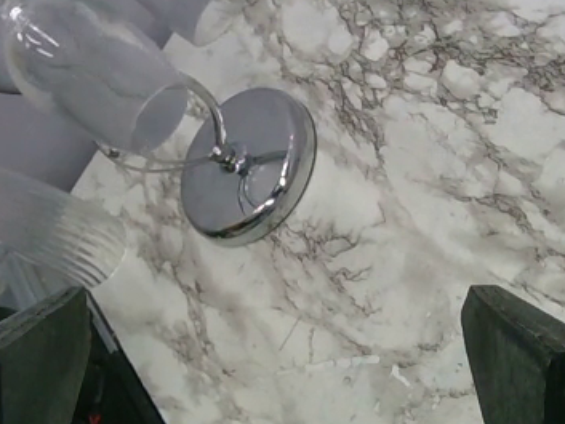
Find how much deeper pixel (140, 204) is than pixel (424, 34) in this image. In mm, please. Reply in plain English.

171 mm farther.

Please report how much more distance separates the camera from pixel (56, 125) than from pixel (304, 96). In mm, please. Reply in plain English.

The gap is 209 mm.

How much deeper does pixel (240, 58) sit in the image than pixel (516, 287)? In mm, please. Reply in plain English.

Around 253 mm deeper.

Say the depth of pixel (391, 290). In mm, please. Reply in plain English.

Maybe 435 mm.

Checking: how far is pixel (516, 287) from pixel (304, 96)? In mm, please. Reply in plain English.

Straight line: 260 mm.

